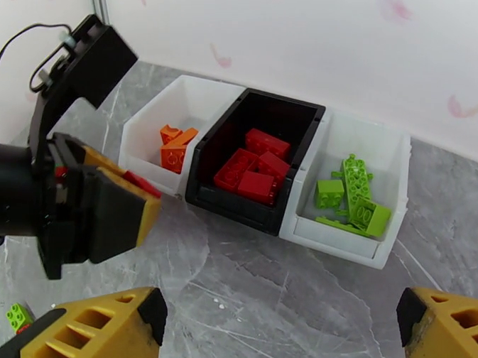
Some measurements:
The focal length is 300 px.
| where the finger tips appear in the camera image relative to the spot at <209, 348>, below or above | above |
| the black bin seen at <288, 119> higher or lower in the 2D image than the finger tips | higher |
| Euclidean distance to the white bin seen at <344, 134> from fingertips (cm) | 34 |
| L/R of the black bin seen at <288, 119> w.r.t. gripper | right |
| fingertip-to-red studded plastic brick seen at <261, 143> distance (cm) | 33 |
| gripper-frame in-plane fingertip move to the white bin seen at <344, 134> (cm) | right: 9 / down: 7 |
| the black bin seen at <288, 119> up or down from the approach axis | down |
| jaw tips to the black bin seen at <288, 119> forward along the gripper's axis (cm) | 35 |
